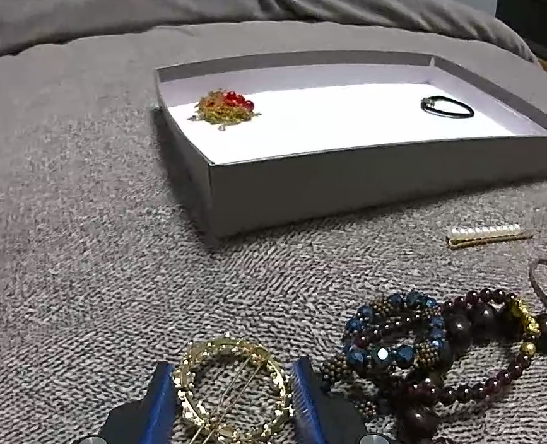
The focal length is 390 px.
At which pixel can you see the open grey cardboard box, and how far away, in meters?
(362, 176), 0.174 meters

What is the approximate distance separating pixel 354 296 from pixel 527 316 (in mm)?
68

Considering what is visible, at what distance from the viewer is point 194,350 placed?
117mm

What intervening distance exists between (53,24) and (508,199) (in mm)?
732

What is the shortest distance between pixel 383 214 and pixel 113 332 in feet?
0.447

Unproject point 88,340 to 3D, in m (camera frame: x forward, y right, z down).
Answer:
(0.123, -0.066, 0.041)

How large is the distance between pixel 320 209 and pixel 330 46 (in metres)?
0.417

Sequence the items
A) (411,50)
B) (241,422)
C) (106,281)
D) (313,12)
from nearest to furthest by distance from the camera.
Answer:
(241,422)
(106,281)
(411,50)
(313,12)

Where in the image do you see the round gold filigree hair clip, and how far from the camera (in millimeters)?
(231,403), 105 millimeters

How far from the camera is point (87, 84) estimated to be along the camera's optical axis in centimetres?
36.6

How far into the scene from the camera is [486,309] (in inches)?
5.15

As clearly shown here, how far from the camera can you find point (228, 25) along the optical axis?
1.988 ft

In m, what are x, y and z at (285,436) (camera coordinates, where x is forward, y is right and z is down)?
(0.098, 0.004, 0.060)

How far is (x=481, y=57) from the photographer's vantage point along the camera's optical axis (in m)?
0.619

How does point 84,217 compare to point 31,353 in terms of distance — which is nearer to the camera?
point 31,353

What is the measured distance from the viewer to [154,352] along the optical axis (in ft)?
0.398

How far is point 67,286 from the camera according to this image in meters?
0.145

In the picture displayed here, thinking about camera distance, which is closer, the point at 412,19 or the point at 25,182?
the point at 25,182

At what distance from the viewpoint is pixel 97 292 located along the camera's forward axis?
143 millimetres
